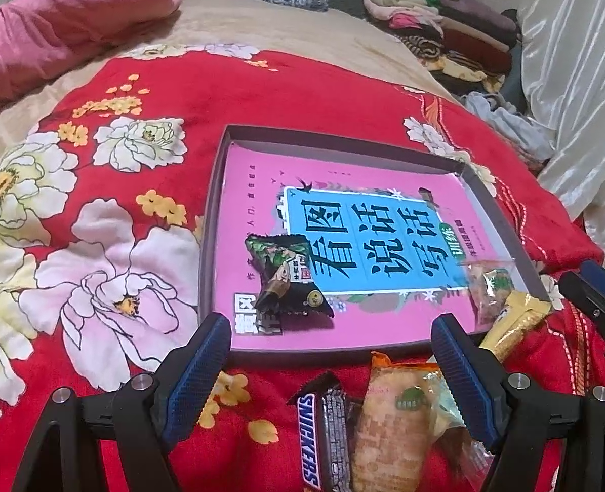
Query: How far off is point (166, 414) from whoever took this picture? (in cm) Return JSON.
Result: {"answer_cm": 6.7}
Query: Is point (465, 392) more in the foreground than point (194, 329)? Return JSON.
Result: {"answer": true}
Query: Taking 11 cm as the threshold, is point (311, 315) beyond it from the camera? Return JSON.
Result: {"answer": true}
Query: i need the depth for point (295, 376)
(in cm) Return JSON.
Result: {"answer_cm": 17.7}
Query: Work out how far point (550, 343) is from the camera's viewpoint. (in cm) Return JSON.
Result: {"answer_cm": 22.8}
